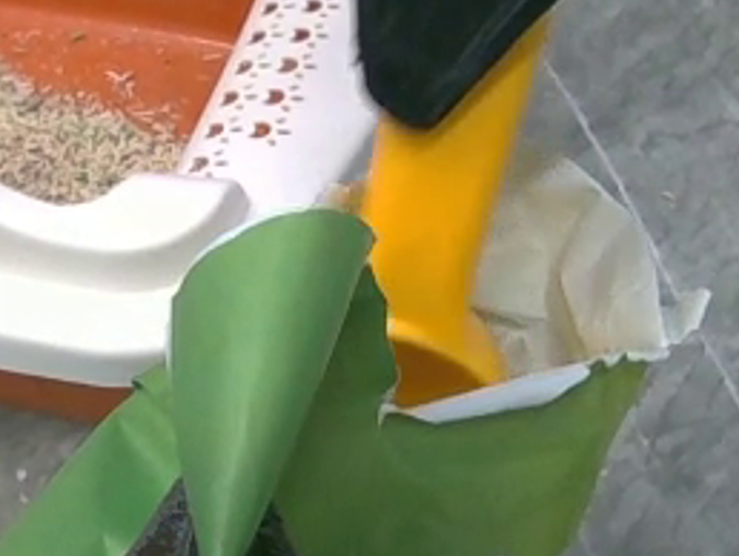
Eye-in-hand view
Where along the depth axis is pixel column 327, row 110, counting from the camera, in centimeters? 36
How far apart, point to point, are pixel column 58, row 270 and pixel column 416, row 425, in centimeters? 16
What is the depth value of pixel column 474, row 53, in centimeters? 17
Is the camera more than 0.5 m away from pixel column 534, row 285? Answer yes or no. No.
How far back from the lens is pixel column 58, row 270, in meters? 0.31
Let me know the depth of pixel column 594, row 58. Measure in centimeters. 55
